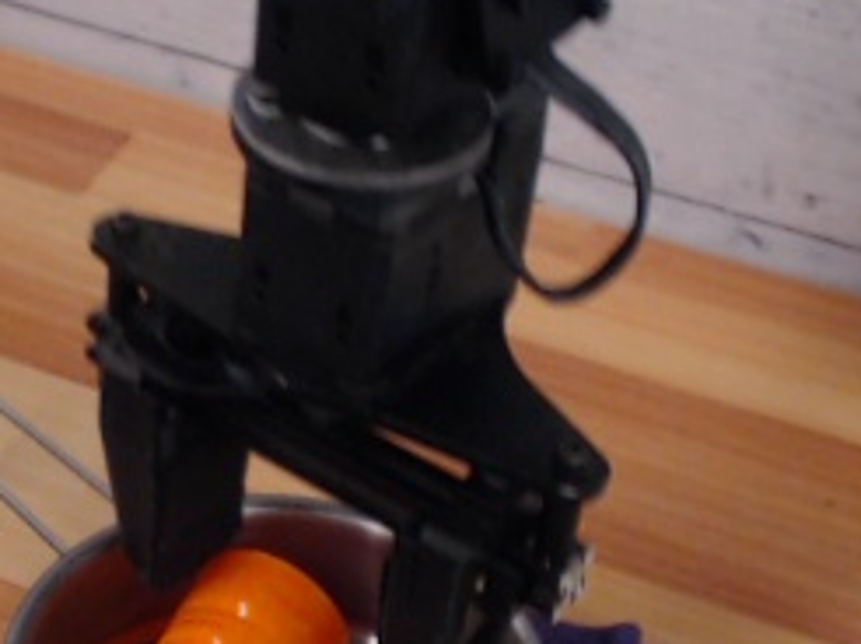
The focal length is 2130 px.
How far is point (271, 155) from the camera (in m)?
0.31
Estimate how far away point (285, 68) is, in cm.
31.5
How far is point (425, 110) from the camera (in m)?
0.31
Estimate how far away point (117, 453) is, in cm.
38.4
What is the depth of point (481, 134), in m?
0.32
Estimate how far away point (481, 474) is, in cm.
34.6
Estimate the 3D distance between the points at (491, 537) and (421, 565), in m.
0.01
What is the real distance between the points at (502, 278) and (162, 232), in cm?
6.0
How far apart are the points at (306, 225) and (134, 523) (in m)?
0.09
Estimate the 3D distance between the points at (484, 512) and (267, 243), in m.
0.06
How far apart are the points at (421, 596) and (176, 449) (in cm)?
6.0
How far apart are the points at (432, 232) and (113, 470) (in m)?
0.09
